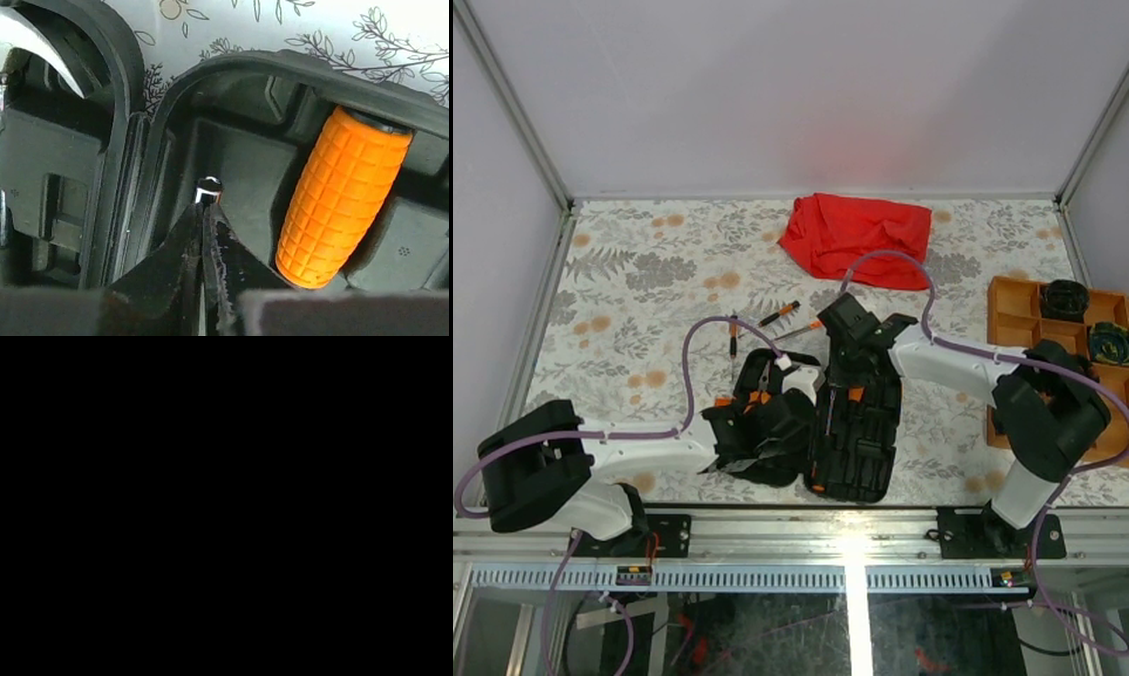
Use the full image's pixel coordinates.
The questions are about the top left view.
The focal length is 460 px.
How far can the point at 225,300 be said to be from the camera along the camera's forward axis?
74mm

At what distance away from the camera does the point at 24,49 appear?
14.9 centimetres

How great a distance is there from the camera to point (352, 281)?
161 millimetres

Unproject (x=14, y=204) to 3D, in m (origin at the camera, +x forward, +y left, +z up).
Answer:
(0.174, 0.081, -0.014)

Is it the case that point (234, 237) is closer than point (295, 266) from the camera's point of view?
Yes

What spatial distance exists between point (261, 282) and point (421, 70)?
9.9cm

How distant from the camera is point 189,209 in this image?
137 mm

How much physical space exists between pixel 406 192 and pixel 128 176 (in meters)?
0.09

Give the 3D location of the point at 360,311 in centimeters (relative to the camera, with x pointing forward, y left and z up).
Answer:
(3.4, -1.0, -1.0)

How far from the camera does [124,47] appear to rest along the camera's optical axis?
138 mm

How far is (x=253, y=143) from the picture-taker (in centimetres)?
15.3

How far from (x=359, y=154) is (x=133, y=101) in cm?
6.9

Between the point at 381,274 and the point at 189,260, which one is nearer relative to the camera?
the point at 189,260

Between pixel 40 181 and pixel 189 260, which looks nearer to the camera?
pixel 189 260

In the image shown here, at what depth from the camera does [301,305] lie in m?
0.03

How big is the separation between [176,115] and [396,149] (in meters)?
0.07

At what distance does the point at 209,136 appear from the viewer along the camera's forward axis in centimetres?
15.3

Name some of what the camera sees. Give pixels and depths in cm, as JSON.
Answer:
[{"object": "thin steel shaft", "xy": [208, 189], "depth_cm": 14.8}, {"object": "hammer", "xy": [3, 35], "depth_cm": 14.1}, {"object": "orange grip handle", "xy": [342, 193], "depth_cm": 13.8}]
